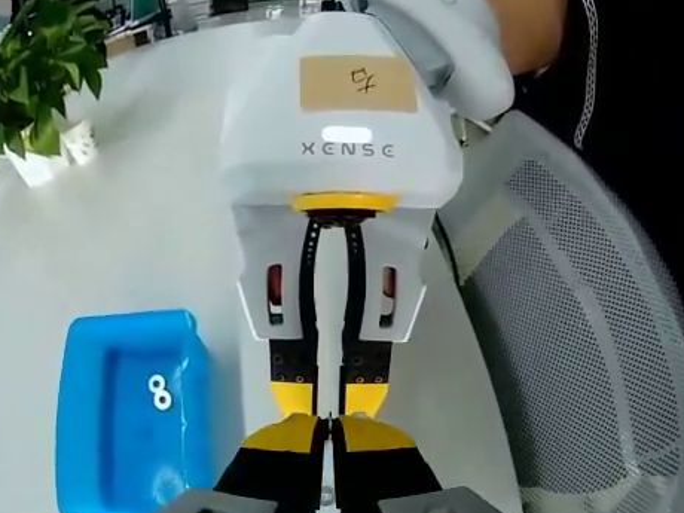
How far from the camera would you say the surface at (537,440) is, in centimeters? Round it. Maybe 20 centimeters.
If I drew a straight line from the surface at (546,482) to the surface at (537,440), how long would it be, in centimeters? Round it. That's roughly 4 centimeters.
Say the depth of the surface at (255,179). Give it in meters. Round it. The depth is 0.07 meters.
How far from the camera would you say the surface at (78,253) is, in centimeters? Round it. About 28 centimeters.
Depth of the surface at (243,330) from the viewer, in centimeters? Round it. Around 25 centimeters.
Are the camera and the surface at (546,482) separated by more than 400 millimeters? No.
